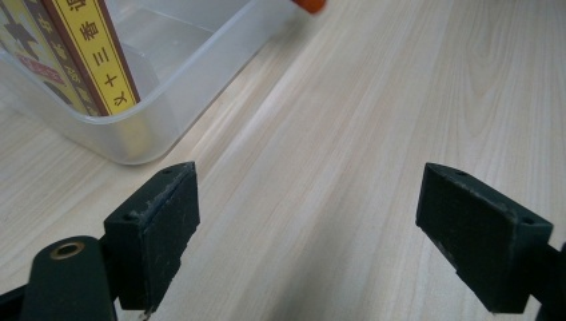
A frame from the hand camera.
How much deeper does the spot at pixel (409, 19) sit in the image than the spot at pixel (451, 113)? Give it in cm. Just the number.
6.2
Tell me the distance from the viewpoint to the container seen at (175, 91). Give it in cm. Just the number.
15.1
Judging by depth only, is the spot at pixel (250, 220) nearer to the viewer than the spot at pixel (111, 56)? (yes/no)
No
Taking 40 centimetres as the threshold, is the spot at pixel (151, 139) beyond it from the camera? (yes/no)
No
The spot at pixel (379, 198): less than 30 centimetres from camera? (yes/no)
Yes
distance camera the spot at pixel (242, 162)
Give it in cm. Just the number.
17.8
